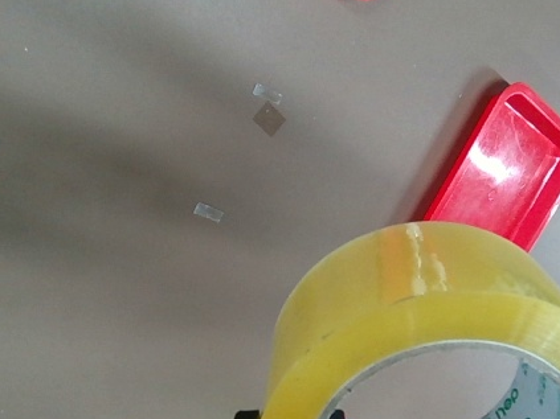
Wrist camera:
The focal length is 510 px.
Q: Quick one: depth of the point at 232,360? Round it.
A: 64 cm
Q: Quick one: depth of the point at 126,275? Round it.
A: 52 cm
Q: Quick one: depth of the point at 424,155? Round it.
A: 65 cm
